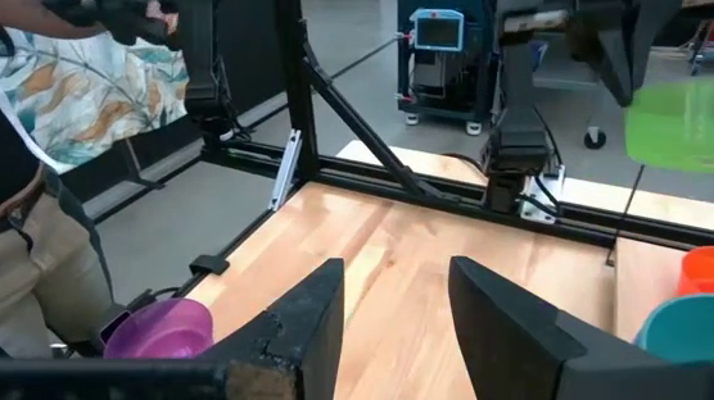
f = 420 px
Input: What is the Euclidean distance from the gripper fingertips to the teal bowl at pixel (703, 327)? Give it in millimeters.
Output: 342 mm
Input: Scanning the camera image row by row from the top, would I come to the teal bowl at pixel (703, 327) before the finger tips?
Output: no
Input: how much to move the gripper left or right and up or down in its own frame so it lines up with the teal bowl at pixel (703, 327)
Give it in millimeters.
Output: right by 259 mm, then down by 145 mm
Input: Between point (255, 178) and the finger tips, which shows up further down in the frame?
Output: the finger tips
